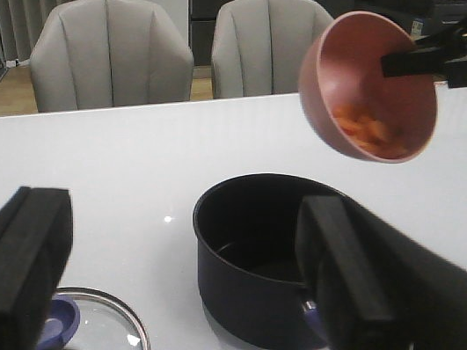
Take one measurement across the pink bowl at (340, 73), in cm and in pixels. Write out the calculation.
Actual size ≈ 13.0 cm
Edges: (331, 23), (402, 161)
Size in pixels = √((402 − 331)² + (161 − 23)²) = 155 px
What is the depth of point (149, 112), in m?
0.907
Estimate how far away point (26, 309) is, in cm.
7.3
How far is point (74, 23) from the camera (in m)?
1.307
